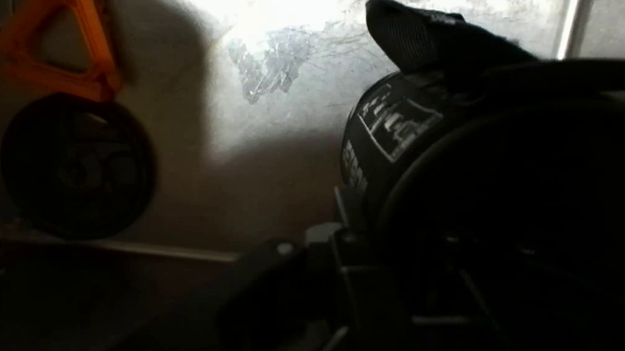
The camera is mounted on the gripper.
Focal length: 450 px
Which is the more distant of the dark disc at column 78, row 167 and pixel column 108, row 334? The farther one is the dark disc at column 78, row 167.
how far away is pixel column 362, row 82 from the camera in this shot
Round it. 30 centimeters.
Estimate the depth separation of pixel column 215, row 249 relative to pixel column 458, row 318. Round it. Just about 24 centimeters.
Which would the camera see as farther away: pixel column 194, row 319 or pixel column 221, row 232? Pixel column 221, row 232 is the farther one.
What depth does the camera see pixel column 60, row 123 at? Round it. Pixel column 60, row 123 sits about 30 centimeters away.
